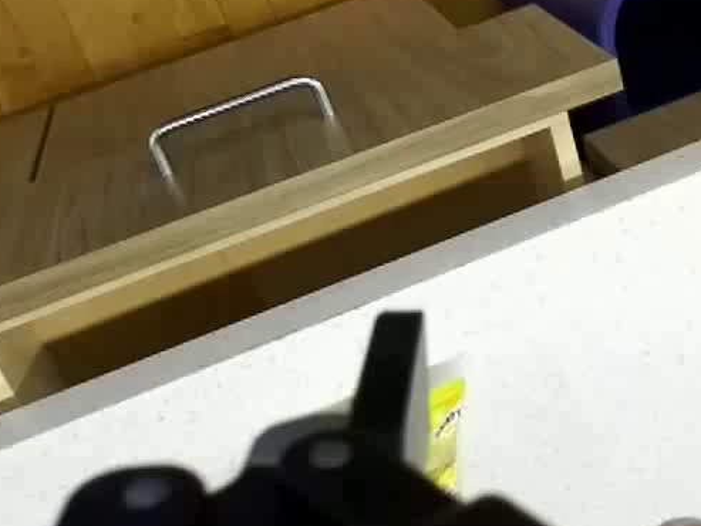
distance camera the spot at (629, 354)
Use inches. Estimated at 24.3in.
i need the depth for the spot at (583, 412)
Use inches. I'd say 24.8in.
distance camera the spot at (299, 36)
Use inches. Somewhere near 45.4in.
